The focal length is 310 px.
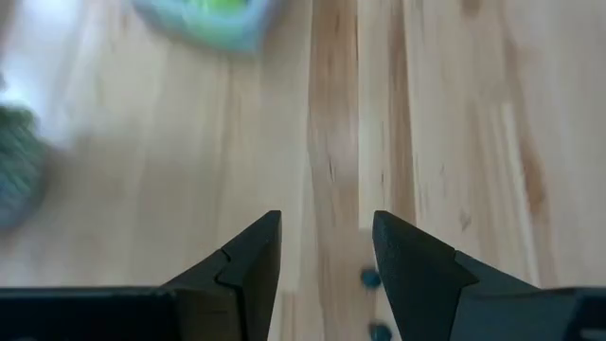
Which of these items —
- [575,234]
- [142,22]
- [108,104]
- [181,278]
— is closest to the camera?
[181,278]

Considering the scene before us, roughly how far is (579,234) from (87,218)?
1.270ft

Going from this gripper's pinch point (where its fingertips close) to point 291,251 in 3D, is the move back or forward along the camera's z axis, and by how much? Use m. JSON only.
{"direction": "forward", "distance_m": 0.124}

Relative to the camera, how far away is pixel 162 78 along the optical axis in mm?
279

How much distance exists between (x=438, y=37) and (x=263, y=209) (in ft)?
0.747

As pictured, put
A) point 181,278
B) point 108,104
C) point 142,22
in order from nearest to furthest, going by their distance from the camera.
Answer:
point 181,278
point 108,104
point 142,22

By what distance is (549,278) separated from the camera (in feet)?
0.738

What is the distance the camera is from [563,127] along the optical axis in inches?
10.21

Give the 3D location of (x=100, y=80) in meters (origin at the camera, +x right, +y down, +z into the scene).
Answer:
(-0.189, -0.086, 0.280)

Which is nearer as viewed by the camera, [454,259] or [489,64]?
[454,259]

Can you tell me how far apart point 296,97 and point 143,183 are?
14.8cm

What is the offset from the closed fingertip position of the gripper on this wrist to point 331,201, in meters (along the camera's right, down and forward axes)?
(0.011, 0.003, 0.134)

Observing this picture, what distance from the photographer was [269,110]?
10.54 inches

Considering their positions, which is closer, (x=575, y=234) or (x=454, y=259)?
(x=454, y=259)

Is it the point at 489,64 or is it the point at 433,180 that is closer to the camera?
the point at 433,180

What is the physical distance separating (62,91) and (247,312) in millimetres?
317

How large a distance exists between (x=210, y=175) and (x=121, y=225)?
0.260 feet

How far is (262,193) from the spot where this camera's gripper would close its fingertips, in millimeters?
144

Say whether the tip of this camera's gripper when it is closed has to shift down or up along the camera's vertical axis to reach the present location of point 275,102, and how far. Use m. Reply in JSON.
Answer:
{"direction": "up", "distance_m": 0.081}

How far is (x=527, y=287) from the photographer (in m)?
0.059

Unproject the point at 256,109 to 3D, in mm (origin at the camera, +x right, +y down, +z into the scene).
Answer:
(-43, -56, 268)

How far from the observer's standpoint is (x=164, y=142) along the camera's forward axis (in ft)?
0.858

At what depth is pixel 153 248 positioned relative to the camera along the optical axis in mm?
236

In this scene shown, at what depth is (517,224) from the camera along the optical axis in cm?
23.6

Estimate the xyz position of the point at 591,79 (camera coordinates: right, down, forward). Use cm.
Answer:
(25.6, -8.5, 27.2)

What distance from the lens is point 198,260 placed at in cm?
23.3

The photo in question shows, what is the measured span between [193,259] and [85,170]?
4.81 inches
